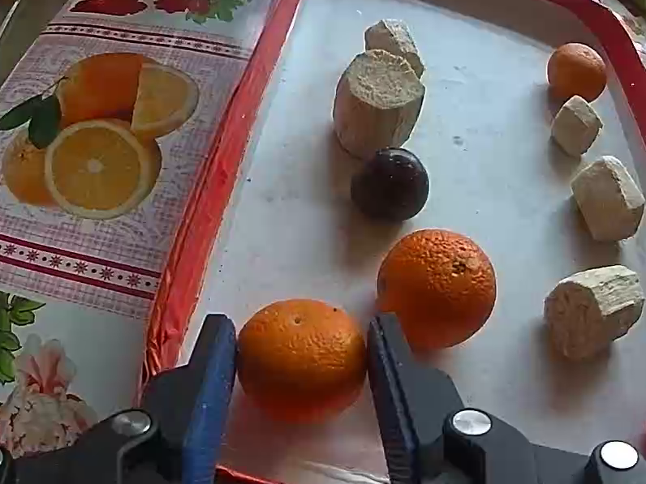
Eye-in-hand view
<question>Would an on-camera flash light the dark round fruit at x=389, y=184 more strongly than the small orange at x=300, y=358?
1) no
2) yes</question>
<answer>1</answer>
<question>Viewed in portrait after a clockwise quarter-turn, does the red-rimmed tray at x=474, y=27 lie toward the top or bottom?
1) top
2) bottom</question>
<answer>2</answer>
